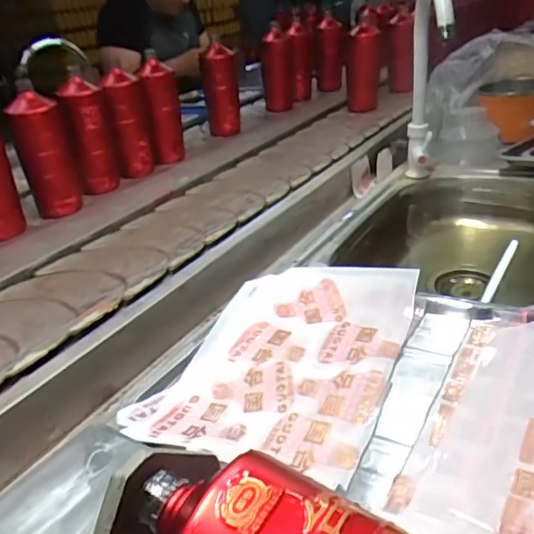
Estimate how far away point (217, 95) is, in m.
1.19
